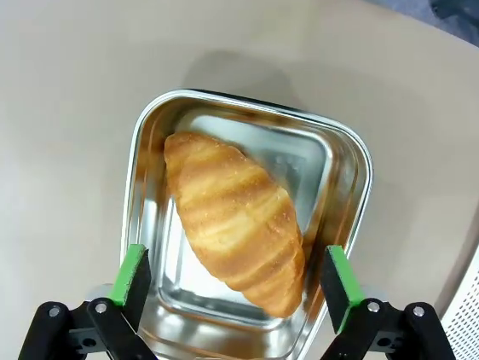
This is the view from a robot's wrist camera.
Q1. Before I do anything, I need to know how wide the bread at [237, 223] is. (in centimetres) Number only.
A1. 6.7

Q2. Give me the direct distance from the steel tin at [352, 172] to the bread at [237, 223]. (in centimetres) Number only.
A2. 7.1

